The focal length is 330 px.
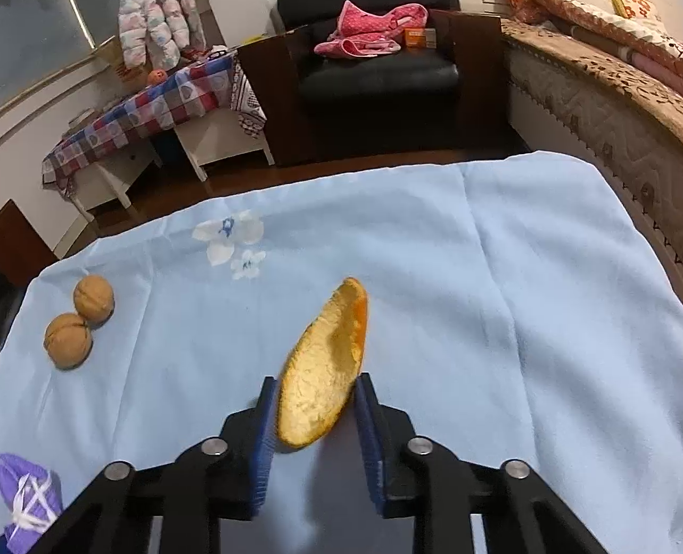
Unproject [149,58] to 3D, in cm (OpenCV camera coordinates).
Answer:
(-85.0, -104.2, 107.3)

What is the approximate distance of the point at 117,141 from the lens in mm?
1172

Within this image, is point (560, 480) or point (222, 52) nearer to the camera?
point (560, 480)

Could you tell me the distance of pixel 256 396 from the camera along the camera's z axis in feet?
0.45

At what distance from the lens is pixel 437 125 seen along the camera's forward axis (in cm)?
107.6

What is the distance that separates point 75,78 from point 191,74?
125.0 centimetres

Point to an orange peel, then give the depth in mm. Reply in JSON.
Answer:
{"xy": [323, 370], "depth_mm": 125}

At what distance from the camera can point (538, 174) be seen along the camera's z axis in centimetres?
18.6

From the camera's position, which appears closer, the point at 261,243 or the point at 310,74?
the point at 261,243

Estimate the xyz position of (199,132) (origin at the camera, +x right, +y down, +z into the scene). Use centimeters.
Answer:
(-59.7, -63.9, 122.9)

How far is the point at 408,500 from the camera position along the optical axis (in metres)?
0.06

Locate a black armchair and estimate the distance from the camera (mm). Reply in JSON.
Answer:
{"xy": [373, 57], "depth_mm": 1021}

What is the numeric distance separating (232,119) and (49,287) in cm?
116.3

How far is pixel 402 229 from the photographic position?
0.593ft

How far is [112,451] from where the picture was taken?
122mm

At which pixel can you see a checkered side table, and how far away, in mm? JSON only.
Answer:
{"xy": [145, 115], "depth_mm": 1082}

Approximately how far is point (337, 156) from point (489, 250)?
45.89 inches

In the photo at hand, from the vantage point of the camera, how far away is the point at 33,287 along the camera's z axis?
0.22 m

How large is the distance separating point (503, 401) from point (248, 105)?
4.056ft

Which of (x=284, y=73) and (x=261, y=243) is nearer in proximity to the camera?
(x=261, y=243)
